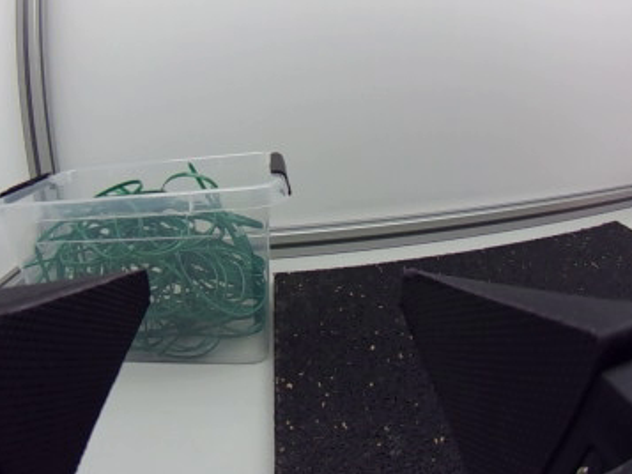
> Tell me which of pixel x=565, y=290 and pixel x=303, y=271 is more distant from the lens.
pixel x=303, y=271
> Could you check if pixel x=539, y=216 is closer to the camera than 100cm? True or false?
true
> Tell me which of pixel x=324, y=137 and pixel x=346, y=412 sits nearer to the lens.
pixel x=346, y=412
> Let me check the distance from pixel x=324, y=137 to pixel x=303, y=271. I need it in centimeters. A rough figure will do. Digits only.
22
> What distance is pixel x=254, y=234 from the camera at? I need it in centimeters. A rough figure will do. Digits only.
31
